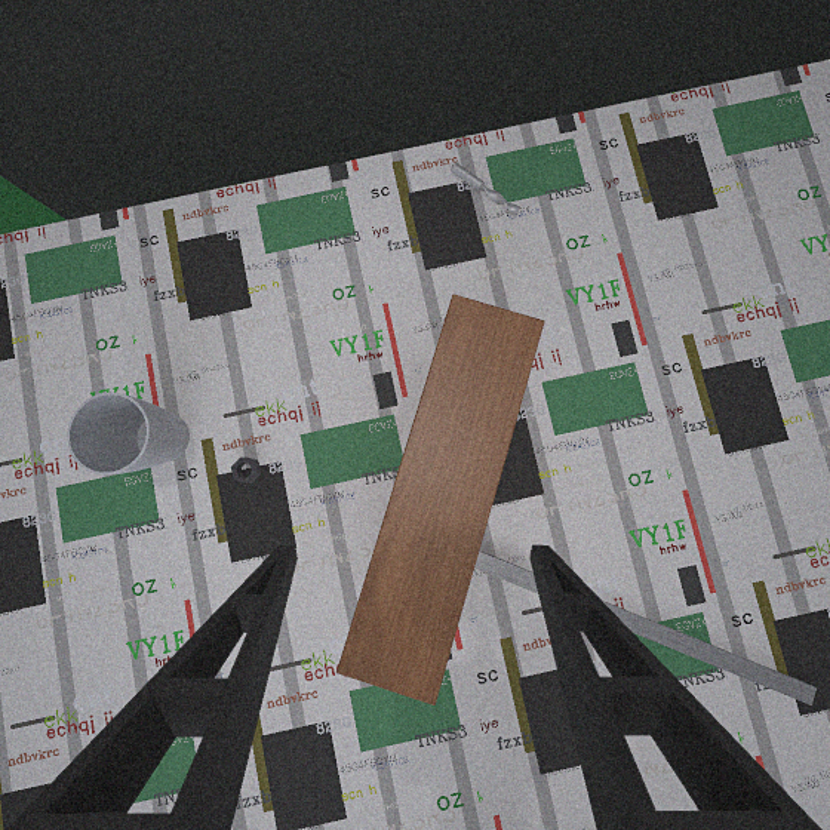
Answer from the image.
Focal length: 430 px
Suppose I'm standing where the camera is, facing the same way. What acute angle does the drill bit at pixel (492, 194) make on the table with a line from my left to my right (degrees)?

37 degrees

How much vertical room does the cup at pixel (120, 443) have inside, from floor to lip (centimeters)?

6 centimeters

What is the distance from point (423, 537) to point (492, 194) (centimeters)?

30 centimeters

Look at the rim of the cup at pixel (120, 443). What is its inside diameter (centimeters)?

5 centimeters

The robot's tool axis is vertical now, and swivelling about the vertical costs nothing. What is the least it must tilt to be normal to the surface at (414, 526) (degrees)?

0 degrees

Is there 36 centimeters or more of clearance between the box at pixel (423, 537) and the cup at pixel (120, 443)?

nope

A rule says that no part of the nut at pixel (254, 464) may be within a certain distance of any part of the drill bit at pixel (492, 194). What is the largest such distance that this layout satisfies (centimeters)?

30 centimeters

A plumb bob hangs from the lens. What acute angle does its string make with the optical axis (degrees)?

6 degrees

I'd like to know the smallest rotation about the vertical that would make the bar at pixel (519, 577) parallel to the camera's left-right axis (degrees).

22 degrees

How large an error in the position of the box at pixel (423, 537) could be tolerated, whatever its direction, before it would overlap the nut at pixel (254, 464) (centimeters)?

11 centimeters

